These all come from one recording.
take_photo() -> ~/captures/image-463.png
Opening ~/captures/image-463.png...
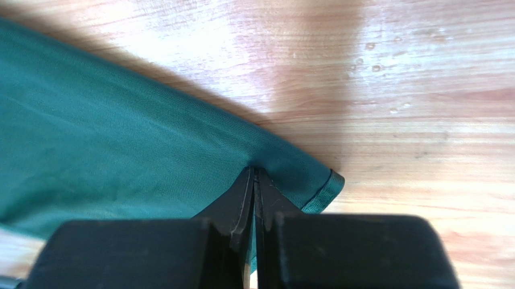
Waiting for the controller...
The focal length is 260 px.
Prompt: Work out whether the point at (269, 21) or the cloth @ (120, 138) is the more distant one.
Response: cloth @ (120, 138)

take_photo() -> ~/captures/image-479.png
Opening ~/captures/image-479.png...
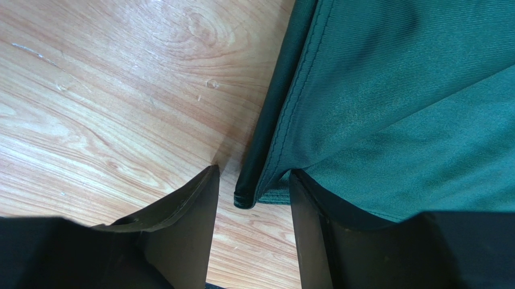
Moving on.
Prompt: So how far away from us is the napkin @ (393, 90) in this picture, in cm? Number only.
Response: 12.4

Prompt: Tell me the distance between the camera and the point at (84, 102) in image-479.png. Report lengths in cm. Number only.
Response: 13.1

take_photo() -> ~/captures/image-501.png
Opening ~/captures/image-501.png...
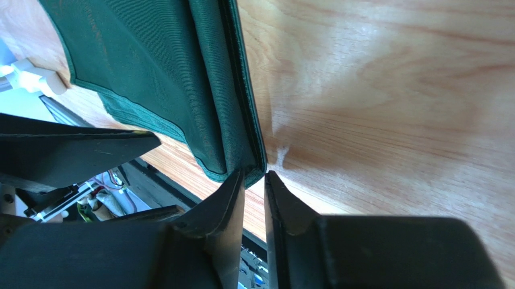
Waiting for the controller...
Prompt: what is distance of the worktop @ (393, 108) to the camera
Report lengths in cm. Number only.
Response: 8.8

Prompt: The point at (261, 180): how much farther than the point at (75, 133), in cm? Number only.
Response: 4.6

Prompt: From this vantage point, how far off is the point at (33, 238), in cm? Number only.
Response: 3.3

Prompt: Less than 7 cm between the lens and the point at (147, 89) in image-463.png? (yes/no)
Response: No.

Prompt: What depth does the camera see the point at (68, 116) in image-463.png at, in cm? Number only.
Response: 15.3

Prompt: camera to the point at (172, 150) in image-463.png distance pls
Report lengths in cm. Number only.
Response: 15.3

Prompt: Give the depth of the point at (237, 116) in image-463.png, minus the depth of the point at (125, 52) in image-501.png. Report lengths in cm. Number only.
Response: -5.7

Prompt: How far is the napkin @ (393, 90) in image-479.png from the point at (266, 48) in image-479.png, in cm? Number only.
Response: 6.4

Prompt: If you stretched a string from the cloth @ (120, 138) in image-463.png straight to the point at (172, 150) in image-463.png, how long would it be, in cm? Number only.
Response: 3.3

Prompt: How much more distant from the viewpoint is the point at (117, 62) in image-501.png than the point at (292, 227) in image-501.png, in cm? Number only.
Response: 14.1

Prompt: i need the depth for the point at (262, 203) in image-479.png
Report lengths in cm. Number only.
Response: 16.3

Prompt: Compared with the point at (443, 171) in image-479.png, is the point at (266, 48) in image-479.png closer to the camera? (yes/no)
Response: Yes.

